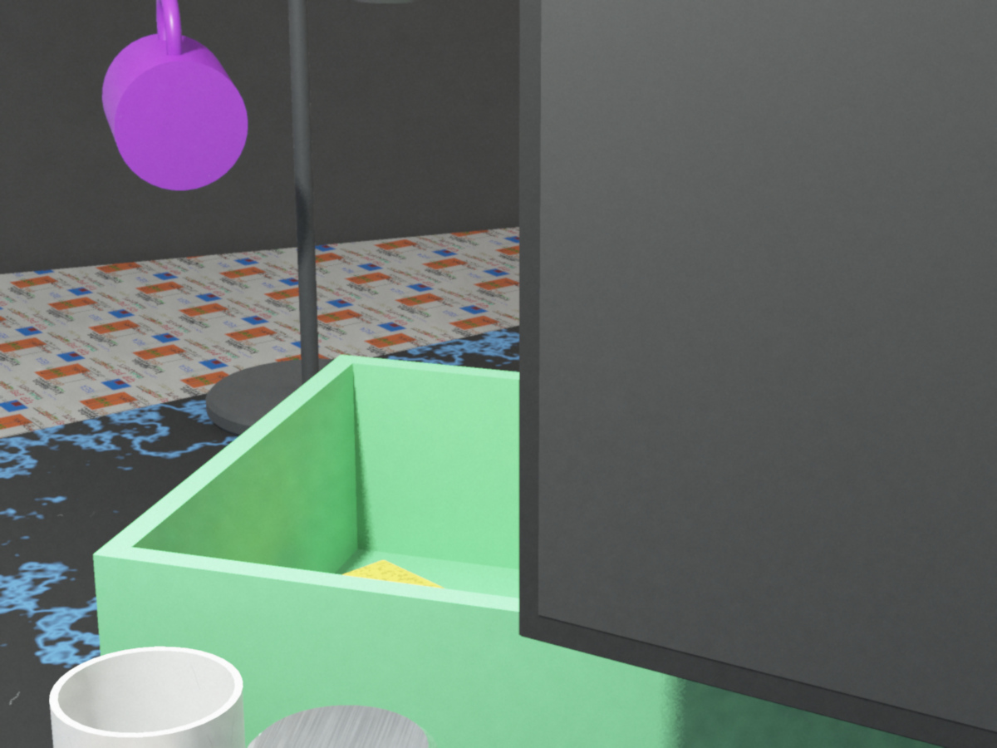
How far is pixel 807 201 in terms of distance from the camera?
66.0cm

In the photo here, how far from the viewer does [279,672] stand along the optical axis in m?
0.882

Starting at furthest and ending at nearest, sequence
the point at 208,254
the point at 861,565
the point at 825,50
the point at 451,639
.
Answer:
the point at 208,254, the point at 451,639, the point at 861,565, the point at 825,50

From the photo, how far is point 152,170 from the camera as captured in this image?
123.3cm

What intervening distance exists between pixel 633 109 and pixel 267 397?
0.764 m

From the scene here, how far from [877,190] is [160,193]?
11.438 ft

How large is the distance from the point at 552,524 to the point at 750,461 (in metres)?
0.090

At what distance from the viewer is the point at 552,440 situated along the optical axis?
2.430 feet

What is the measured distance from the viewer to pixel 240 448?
1018 mm

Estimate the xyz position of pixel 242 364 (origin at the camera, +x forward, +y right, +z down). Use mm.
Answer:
(3427, -442, -16)

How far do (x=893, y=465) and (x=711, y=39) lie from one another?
15.6cm

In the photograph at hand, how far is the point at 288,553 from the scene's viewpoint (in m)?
1.082

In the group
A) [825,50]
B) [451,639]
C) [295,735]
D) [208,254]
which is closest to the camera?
[825,50]

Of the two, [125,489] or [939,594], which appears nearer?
[939,594]

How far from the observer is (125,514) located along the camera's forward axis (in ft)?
4.086

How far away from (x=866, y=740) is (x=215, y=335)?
9.395 ft

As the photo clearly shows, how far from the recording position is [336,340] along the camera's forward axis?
355.5 cm

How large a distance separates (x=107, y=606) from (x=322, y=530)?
0.243 m

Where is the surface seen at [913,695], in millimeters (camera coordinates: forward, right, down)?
(692, 145, 112)

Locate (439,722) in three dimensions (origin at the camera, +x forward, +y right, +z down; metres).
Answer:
(0.865, -0.026, 0.152)

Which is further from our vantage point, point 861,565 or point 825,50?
point 861,565

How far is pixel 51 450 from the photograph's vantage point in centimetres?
135.2
